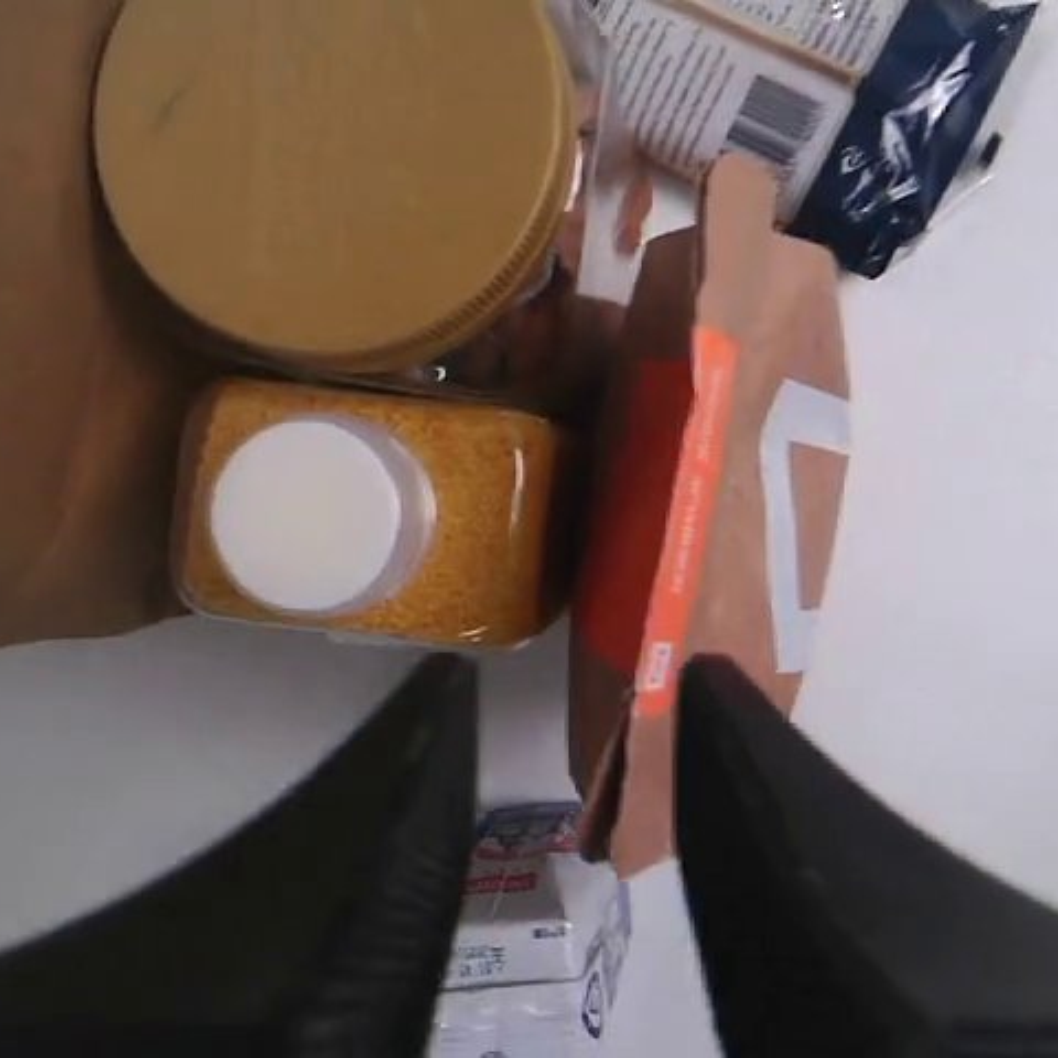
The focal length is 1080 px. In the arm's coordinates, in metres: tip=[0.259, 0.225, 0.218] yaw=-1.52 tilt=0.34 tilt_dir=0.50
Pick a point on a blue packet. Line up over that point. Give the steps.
Blue packet: at (915, 113)
Going straight down, the gripper lands at: (623, 663)
Error right in the image ≈ 0.070 m
Error up in the image ≈ 0.134 m
Image right, in the arm's axes = (cos(yaw), sin(yaw)) = (cos(-1.52), sin(-1.52)) = (0.051, -0.999)
Image up, in the arm's axes = (-sin(yaw), cos(yaw)) = (0.999, 0.051)
Move = error right × image right + error up × image up = 0.070 × (0.051, -0.999) + 0.134 × (0.999, 0.051) = (0.137, -0.063) m
New position = tip + move = (0.259, 0.225) + (0.137, -0.063) = (0.396, 0.162) m
Distance to move = √(0.137² + (-0.063)²) = 0.151 m
Lined up before the move (within 0.02 m)? 0.151 ≥ 0.02, so no
